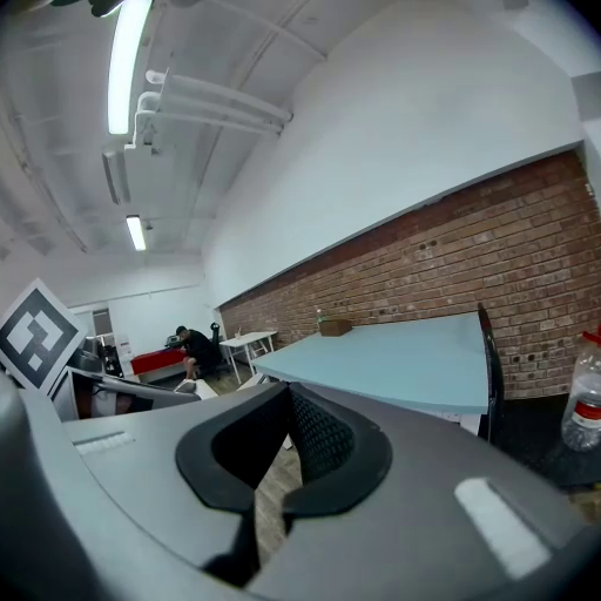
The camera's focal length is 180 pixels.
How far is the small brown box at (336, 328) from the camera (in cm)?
132.8
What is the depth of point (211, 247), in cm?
357.5
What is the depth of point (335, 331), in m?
1.230
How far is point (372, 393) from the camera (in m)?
0.460
